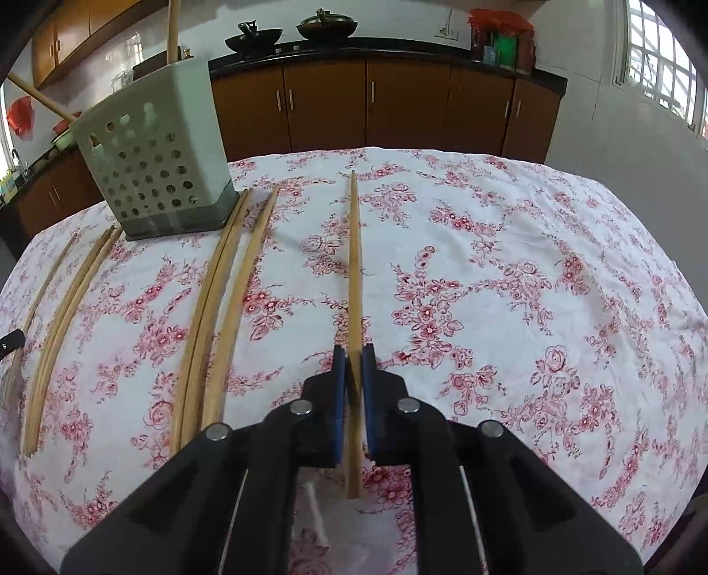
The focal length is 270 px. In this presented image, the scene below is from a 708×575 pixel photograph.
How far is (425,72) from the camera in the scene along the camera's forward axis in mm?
946

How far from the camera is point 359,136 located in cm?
120.6

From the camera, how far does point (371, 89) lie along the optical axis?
1.02 m

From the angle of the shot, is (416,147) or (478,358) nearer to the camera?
(478,358)

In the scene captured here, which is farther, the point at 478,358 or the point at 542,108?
the point at 542,108

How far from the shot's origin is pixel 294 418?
0.236 feet

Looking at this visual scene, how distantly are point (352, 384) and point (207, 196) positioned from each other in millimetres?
176

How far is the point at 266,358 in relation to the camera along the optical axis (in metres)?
0.13

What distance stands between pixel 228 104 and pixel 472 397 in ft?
4.68

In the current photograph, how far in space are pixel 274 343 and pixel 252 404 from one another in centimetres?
3.5

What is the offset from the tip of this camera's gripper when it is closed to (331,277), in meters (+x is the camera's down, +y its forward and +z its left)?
(-0.043, 0.039, 0.014)

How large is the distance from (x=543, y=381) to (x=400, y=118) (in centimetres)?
136.1

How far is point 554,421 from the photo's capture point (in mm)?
99

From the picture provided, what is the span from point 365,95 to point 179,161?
3.989 ft

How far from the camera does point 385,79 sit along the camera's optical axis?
97.9 centimetres

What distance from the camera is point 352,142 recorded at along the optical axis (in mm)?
1228

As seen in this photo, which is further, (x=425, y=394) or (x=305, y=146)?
(x=305, y=146)

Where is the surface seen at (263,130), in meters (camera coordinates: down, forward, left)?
(-0.774, 1.120, 0.436)

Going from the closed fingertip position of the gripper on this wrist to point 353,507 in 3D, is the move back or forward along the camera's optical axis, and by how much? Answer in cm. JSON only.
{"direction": "back", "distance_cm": 4.5}

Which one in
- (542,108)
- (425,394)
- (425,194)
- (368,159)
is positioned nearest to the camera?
(425,394)

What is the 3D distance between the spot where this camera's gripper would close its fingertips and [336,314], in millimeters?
32

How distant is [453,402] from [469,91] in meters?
1.47

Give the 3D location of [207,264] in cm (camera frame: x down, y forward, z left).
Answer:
(-1.8, 17.8, 10.5)

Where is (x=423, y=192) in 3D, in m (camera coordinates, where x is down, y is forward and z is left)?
(-0.091, 0.239, -0.067)

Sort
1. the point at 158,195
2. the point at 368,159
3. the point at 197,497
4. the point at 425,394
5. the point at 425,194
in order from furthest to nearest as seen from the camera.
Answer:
the point at 368,159 → the point at 425,194 → the point at 158,195 → the point at 425,394 → the point at 197,497

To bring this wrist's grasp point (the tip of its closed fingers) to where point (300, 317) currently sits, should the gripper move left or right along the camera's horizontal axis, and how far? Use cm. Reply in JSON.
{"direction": "left", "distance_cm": 2.9}

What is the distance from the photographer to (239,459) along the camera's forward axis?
0.205 ft
